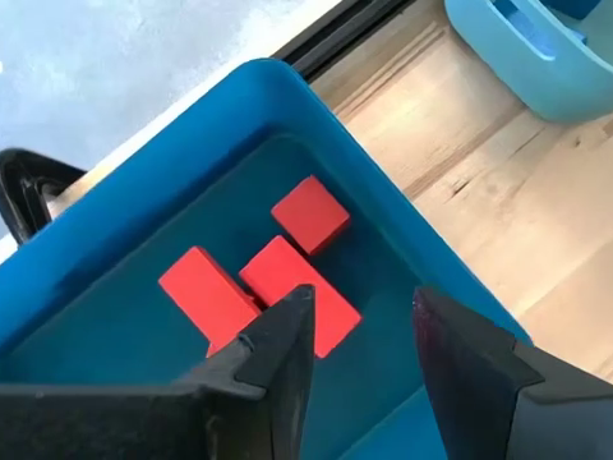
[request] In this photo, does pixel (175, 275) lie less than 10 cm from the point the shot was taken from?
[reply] No.
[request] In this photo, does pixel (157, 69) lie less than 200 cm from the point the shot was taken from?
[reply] Yes.
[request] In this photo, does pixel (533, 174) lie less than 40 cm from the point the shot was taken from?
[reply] Yes.
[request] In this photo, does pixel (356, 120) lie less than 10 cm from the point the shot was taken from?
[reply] No.
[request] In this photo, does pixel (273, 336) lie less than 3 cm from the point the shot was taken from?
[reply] No.
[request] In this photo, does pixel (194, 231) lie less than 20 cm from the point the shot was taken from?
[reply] No.
